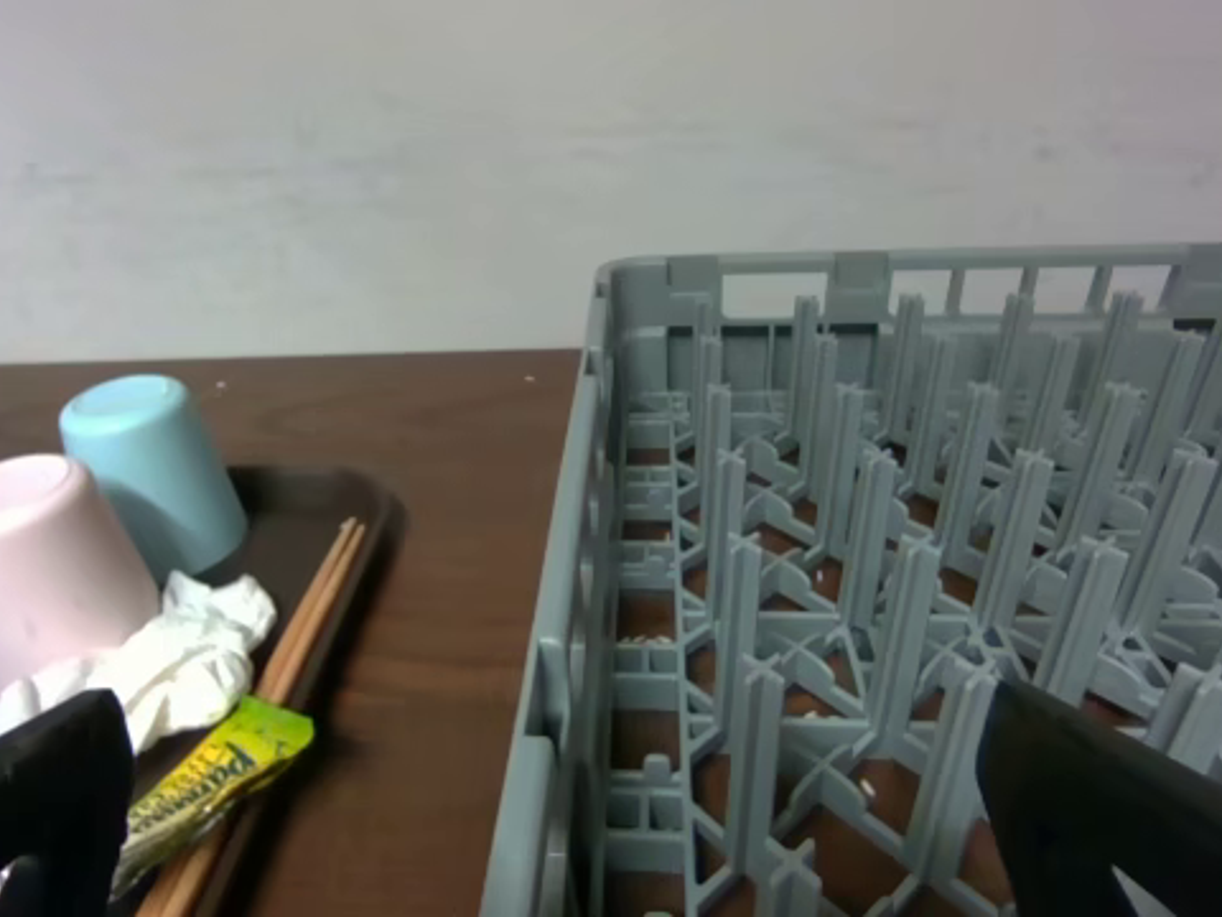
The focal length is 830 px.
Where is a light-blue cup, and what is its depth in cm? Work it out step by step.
Position in the image: (136, 434)
Opposite edges: (107, 383), (200, 568)
Apparent size = sqrt((200 - 107)^2 + (568 - 383)^2) = 207 px
Actual size ≈ 9.8 cm
Distance = focal length * actual size / apparent size = 830 * 9.8 / 207 = 39.3 cm
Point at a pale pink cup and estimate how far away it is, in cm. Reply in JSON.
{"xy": [54, 597], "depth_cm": 31.5}
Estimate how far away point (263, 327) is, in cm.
62.7
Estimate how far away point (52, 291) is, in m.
0.625
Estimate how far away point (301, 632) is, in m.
0.349
